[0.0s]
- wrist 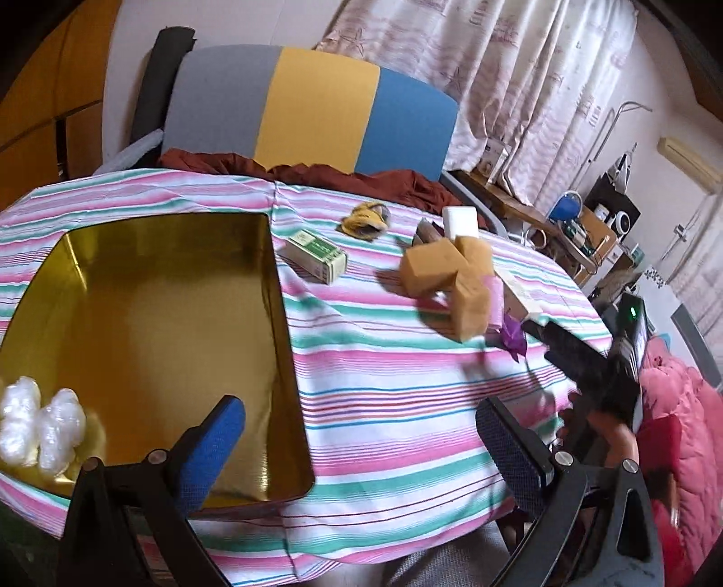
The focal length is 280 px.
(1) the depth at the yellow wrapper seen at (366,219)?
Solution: 14.8in
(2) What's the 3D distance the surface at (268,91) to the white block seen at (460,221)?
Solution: 33.0in
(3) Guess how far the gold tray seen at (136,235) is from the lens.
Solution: 9.2in
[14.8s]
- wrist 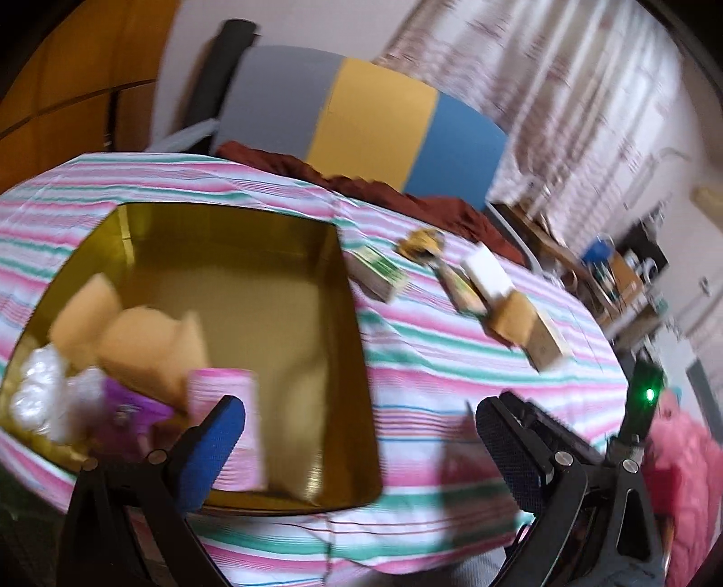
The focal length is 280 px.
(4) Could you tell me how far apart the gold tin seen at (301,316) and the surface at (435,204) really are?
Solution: 22.6in
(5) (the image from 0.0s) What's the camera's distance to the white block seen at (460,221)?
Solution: 14.5in
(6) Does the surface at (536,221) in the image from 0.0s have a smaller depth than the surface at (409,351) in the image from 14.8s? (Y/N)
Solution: N
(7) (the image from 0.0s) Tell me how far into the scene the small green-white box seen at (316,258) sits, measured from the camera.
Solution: 11.4in
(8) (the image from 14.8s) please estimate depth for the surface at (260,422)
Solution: 7.3in
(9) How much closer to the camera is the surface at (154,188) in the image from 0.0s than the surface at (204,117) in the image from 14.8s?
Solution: 16.2in
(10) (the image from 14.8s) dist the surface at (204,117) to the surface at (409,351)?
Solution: 45.4in
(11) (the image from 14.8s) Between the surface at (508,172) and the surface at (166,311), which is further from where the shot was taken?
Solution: The surface at (508,172)
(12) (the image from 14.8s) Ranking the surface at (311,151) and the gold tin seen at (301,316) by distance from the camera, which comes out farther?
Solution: The surface at (311,151)
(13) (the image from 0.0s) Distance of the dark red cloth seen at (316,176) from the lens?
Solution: 19.6in
